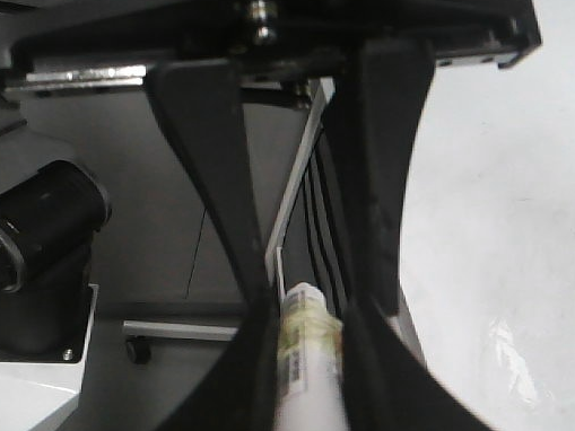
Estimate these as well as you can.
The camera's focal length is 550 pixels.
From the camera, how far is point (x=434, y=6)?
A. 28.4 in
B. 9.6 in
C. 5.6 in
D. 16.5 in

C. 5.6 in

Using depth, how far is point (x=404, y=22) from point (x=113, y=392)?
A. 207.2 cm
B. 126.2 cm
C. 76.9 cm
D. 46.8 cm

B. 126.2 cm

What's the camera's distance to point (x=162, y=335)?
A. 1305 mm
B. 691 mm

A. 1305 mm

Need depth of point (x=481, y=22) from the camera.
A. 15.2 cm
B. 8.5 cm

A. 15.2 cm

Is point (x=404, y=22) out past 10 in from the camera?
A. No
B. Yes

A. No

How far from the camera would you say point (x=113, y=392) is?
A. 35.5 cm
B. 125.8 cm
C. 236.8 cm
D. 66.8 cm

B. 125.8 cm

